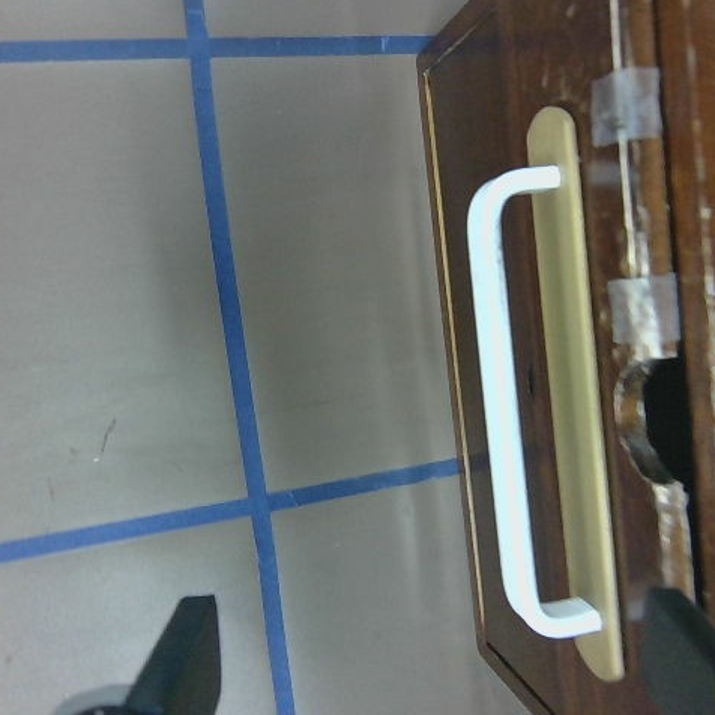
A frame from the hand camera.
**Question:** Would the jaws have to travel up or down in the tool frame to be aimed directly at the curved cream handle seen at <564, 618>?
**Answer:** Down.

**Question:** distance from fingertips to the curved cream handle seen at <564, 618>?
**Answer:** 108 millimetres.

